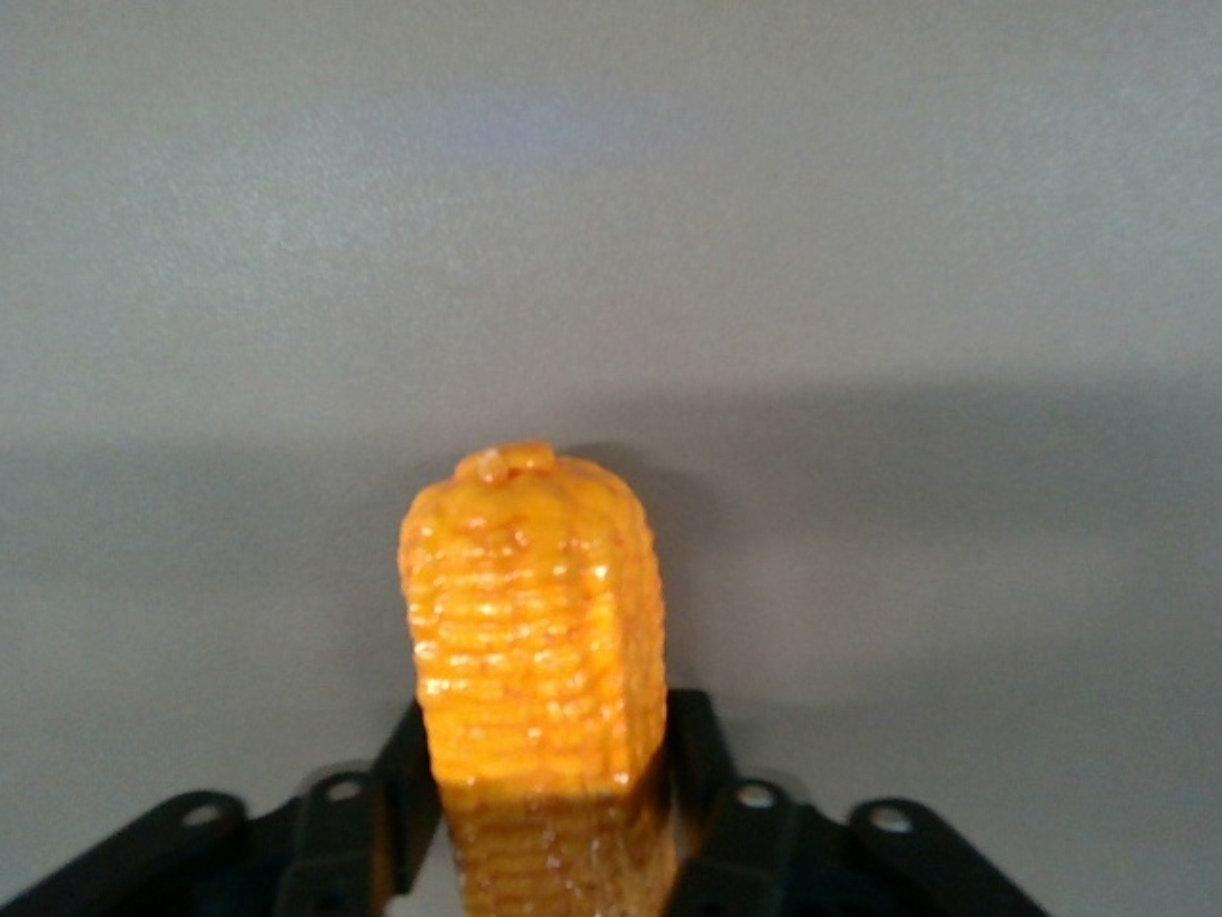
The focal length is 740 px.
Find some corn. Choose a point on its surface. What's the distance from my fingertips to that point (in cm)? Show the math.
Where the fingertips would meet: pixel (567, 730), depth ~ 16.4 cm
Corn: pixel (527, 564), depth ~ 10.9 cm
Ahead = object depth - fingertip depth = 10.9 - 16.4 = -5.5 cm
Right of the fingertips ~ -0.2 cm
Down from the fingertips ~ -4.5 cm
Distance = sqrt(ahead**2 + right**2 + down**2) = sqrt((-5.5)**2 + (-0.2)**2 + (-4.5)**2) = 7.1 cm
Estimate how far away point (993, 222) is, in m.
0.132
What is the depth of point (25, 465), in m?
0.152
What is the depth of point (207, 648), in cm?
15.6
